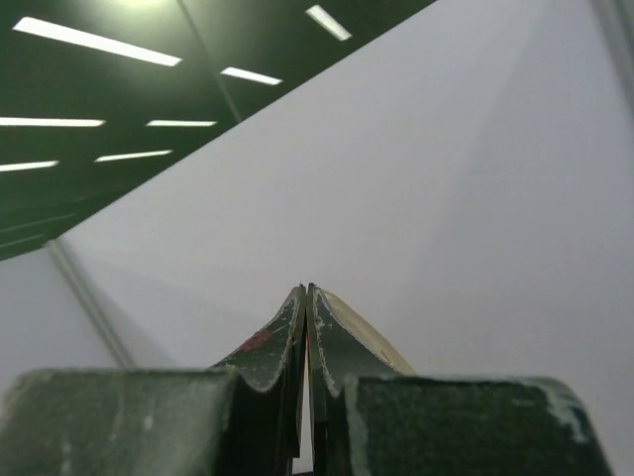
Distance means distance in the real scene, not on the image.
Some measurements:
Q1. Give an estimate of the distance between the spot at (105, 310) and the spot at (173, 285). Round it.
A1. 25 cm

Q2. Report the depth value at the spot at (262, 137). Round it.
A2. 76 cm

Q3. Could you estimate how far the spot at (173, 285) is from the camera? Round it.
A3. 92 cm

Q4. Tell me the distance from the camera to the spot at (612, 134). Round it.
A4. 58 cm

